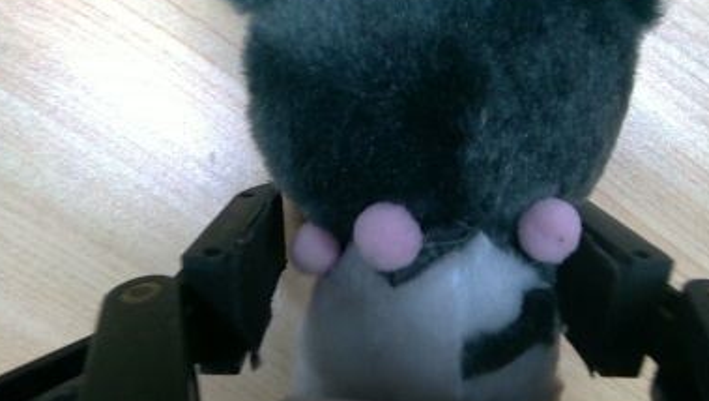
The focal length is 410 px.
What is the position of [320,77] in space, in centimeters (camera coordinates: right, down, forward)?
(-0.5, -2.0, 6.7)

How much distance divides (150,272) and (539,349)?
0.101m

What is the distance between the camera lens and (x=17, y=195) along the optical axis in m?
0.113

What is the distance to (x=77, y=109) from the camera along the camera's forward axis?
10.8 cm

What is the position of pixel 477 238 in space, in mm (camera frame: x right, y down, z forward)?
(22, 7, 72)

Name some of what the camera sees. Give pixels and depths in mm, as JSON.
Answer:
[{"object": "grey plush toy", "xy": [442, 94], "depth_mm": 65}]

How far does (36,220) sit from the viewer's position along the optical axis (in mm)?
114

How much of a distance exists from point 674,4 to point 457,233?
86 millimetres

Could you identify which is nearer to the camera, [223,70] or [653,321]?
[653,321]

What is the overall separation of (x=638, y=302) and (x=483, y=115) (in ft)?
0.132

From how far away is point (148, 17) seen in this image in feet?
0.336

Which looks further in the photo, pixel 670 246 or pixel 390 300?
pixel 670 246

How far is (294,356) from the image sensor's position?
12.0 cm

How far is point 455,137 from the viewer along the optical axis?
66 millimetres

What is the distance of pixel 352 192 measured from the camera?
7.2 cm

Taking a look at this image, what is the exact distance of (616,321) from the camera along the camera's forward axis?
66 millimetres
